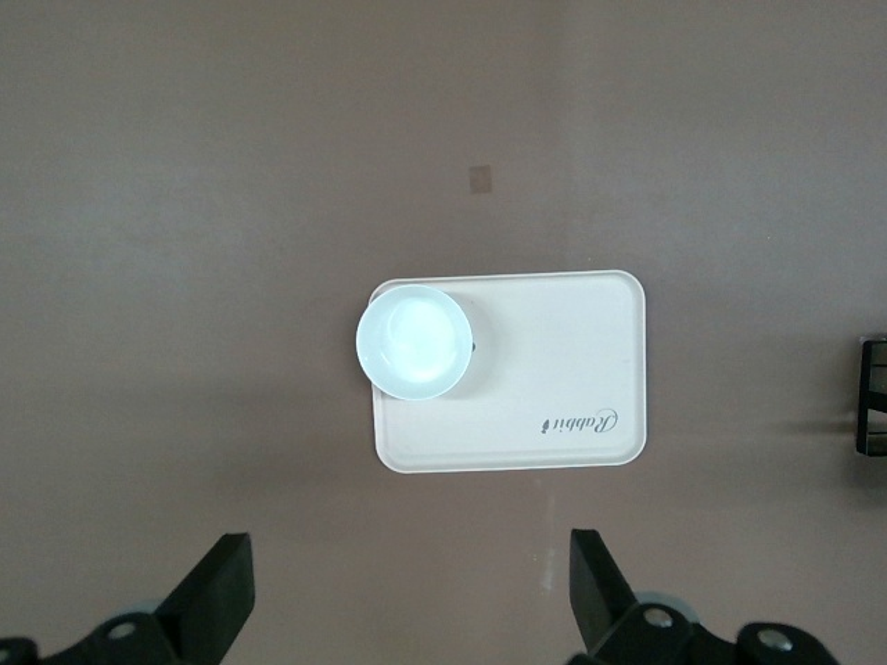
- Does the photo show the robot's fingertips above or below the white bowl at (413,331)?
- below
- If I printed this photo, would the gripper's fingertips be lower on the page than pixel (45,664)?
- no
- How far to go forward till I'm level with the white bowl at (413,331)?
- about 424 millimetres
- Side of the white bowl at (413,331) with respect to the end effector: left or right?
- left
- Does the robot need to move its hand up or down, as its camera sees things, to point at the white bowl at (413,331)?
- up
